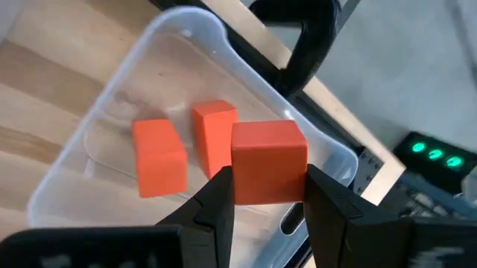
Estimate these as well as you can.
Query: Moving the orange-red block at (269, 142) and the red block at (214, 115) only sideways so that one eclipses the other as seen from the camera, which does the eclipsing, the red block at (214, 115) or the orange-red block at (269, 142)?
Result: the orange-red block
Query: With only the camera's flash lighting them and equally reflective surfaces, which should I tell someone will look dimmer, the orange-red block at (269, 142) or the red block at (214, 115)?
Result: the red block
